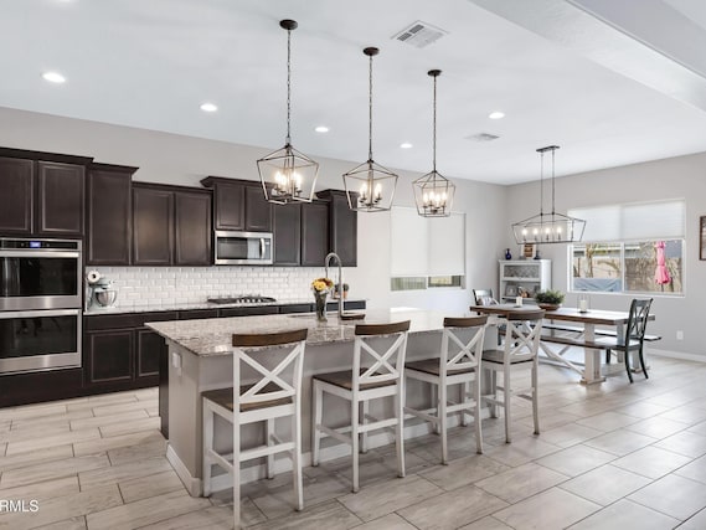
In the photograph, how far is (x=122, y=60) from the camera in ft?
12.7

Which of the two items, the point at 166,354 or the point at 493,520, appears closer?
the point at 493,520

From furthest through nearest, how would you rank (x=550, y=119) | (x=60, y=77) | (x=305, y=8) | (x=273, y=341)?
1. (x=550, y=119)
2. (x=60, y=77)
3. (x=305, y=8)
4. (x=273, y=341)

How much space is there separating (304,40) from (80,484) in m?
3.34

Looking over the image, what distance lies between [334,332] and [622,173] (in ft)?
21.5

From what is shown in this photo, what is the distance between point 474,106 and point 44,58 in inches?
152

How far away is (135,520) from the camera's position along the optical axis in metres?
2.60

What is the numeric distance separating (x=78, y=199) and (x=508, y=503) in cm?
468

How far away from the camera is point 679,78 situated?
3.49m

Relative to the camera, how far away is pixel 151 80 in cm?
426

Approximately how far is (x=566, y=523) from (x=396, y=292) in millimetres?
5506

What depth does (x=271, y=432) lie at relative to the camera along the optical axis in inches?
124

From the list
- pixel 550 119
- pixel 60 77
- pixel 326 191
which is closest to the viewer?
pixel 60 77

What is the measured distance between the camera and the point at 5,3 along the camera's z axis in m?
3.03

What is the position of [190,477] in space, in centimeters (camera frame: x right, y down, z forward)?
(-99, 129, 294)

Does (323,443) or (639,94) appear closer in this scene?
(323,443)

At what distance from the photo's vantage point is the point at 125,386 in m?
5.12

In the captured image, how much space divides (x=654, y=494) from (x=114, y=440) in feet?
12.4

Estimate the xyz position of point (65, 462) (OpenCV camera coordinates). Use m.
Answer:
(-2.00, 1.37, 3.36)

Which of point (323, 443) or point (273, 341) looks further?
point (323, 443)

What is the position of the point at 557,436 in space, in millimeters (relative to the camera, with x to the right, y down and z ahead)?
(1646, 1377, 3930)

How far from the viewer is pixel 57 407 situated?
4597 mm

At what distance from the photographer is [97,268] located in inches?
216
